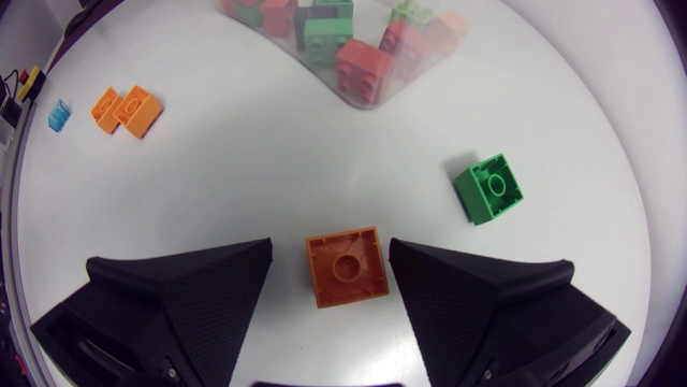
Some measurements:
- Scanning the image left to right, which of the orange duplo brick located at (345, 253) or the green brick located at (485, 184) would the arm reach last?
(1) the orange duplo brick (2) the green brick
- 2
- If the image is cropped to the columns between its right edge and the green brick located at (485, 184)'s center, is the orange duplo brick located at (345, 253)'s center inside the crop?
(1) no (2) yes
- 1
